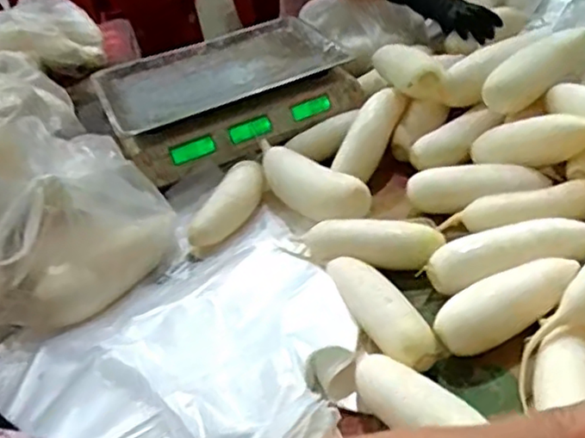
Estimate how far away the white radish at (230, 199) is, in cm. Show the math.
Edges: (259, 163), (194, 249)
Actual size: about 13.1 cm
Size in the image = sqrt((259 - 194)^2 + (249 - 163)^2) = 108 px
Focal length: about 640 px
Depth = focal length * actual size / size in the image = 640 * 13.1 / 108 = 77.6 cm
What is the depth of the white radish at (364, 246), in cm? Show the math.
Edges: (298, 238), (442, 245)
Actual size: about 15.6 cm
Size in the image = sqrt((442 - 298)^2 + (245 - 238)^2) = 144 px
Depth = focal length * actual size / size in the image = 640 * 15.6 / 144 = 69.3 cm
